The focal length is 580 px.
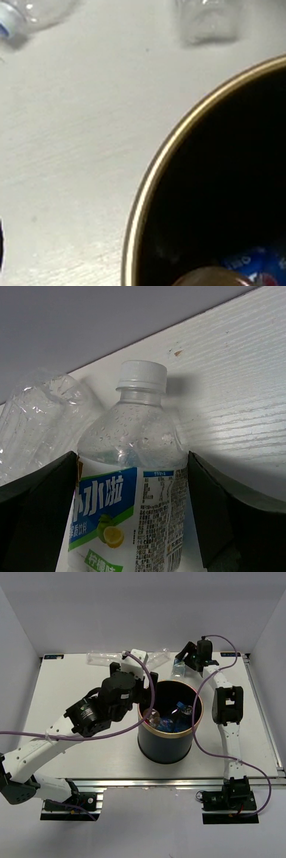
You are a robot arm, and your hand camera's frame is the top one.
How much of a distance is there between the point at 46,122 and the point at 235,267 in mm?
250

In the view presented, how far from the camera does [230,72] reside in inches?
23.41

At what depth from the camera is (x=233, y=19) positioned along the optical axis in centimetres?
61.9

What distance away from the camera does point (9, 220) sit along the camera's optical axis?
20.89 inches

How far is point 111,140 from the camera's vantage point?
0.56 metres

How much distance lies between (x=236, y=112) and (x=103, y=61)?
339 millimetres

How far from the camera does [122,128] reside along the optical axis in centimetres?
56.9

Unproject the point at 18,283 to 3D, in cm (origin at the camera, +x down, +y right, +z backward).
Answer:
(12.2, -10.7, -50.5)

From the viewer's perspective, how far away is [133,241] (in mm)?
236

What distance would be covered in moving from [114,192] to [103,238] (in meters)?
0.04

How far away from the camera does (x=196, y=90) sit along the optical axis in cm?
58.6

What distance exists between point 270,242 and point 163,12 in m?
0.31

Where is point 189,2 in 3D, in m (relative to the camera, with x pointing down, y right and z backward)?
(-0.144, 0.048, -0.596)

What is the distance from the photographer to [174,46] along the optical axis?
609mm

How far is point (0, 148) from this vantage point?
56.3cm

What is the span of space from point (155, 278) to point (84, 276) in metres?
0.24

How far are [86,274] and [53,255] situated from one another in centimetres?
3.4

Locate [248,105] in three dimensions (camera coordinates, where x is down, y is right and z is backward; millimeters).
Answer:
(-18, 52, -283)
